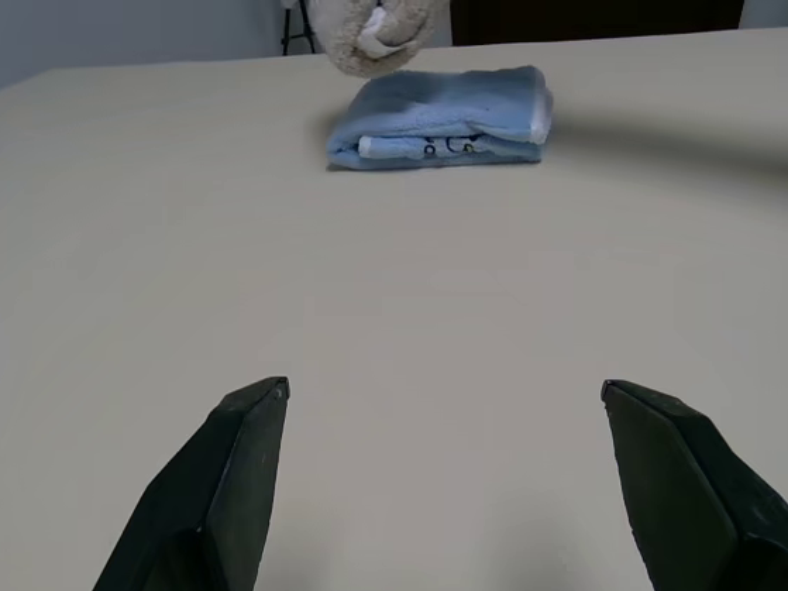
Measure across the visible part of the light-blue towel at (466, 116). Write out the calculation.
Physical size ≈ 17.4 cm
Edges: (339, 123), (550, 113)
Apparent size = √((550 - 339)² + (123 - 113)²) = 211 px
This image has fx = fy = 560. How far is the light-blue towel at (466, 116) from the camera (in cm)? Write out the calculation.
Distance = focal length × physical size / apparent size = 560 × 17.4 / 211 = 46.2 cm
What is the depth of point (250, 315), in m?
0.324
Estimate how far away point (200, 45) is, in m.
1.604
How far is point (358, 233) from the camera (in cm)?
38.7
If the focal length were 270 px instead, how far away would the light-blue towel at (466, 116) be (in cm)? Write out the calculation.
Distance = focal length × physical size / apparent size = 270 × 17.4 / 211 = 22.3 cm
